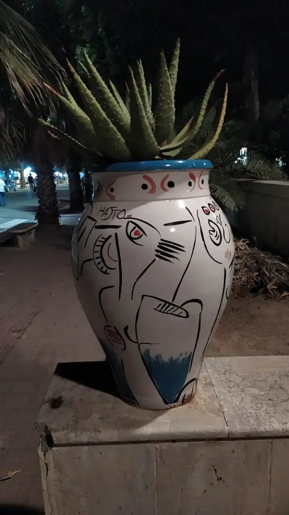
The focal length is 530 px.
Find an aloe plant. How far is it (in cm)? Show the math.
Pixel: (132, 115)
Edge pixels: (40, 120), (224, 115)
Size in the image = √((224 - 40)² + (120 - 115)²) = 184 px
Actual size ≈ 57.0 cm
Distance from the camera = focal length · actual size / size in the image = 530 · 57.0 / 184 = 164.2 cm
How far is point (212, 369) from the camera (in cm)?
209.4
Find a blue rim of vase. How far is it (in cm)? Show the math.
Pixel: (160, 165)
Edge pixels: (106, 168), (211, 163)
Size in the image = √((211 - 106)² + (168 - 163)²) = 105 px
Actual size ≈ 32.0 cm
Distance from the camera = focal length · actual size / size in the image = 530 · 32.0 / 105 = 161.5 cm
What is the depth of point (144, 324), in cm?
161.2
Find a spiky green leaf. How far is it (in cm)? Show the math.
Pixel: (102, 124)
Edge pixels: (70, 66), (121, 159)
Size in the image = √((121 - 70)² + (159 - 66)²) = 106 px
Actual size ≈ 32.2 cm
Distance from the camera = focal length · actual size / size in the image = 530 · 32.2 / 106 = 161.0 cm
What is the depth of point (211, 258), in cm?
160.2
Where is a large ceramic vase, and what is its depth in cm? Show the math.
Pixel: (154, 275)
Edge pixels: (152, 162), (154, 409)
Size in the image = √((154 - 152)² + (409 - 162)²) = 247 px
Actual size ≈ 75.6 cm
Distance from the camera = focal length · actual size / size in the image = 530 · 75.6 / 247 = 162.2 cm
